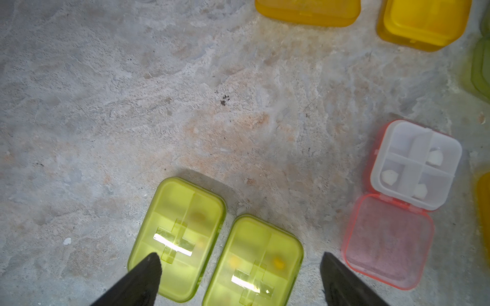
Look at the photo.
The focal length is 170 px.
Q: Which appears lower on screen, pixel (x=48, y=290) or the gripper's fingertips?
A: pixel (x=48, y=290)
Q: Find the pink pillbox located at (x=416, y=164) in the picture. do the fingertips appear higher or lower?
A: lower
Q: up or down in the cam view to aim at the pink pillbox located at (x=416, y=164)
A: up
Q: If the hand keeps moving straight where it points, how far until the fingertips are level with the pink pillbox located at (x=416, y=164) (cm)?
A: 8.0
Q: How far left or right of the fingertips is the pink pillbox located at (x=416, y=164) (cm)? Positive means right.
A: 16.4
